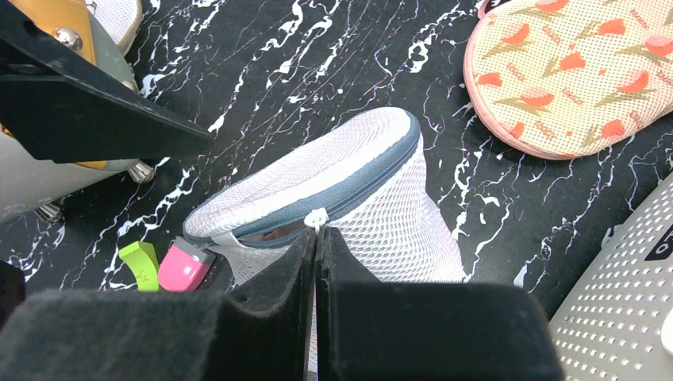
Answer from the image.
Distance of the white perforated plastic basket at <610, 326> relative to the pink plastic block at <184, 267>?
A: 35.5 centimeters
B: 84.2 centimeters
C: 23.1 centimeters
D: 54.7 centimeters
A

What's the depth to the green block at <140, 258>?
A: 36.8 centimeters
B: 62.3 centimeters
A

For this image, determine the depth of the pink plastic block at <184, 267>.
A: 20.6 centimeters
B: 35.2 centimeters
B

